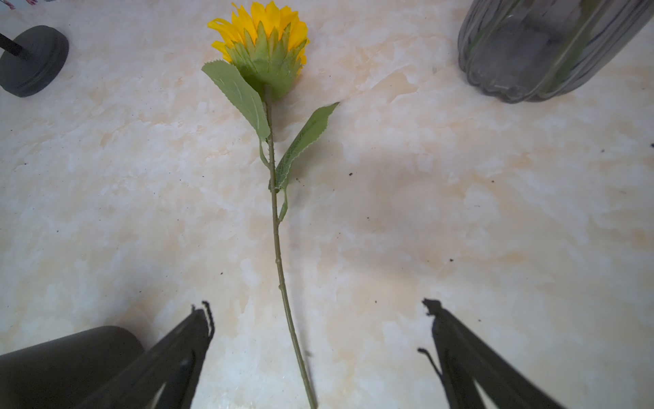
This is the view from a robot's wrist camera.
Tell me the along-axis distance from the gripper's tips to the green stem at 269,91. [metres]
about 0.163 m

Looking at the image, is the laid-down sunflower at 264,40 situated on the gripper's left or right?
left

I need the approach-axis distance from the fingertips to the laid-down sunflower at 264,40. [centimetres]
about 14.7 cm

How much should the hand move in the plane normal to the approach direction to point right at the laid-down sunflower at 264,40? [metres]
left: 0.045 m; up: 0.110 m

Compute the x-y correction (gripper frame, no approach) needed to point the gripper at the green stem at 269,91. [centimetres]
left: 4.8 cm; up: 7.4 cm

